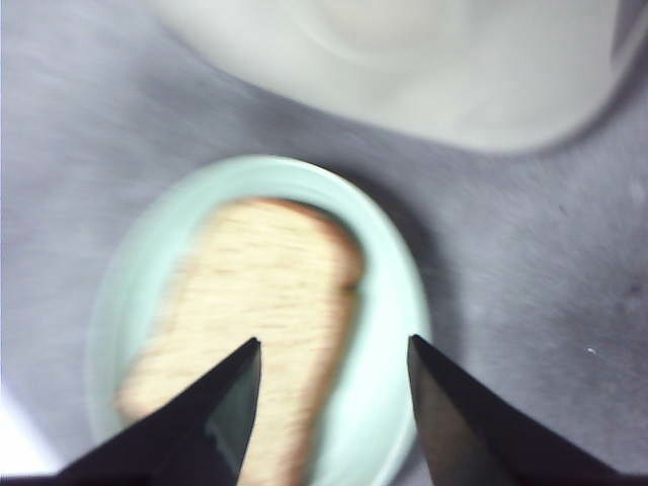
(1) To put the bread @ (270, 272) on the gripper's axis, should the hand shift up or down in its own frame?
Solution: Shift down.
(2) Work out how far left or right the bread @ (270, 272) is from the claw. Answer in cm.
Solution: Approximately 3.3 centimetres left.
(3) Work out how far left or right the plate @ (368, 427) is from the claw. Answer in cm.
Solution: Approximately 1.7 centimetres right.
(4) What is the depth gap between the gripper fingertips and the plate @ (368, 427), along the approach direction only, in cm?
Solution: 7.0 centimetres from the fingertips.
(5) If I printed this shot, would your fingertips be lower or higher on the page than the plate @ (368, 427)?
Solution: The fingertips are higher in the shot.
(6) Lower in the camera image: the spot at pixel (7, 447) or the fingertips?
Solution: The spot at pixel (7, 447) is lower in the camera image.
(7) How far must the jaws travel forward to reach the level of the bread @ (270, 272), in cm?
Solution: Roughly 11.3 centimetres.
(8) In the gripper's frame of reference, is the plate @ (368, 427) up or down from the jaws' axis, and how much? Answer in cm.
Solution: You'd move 9.2 centimetres down.
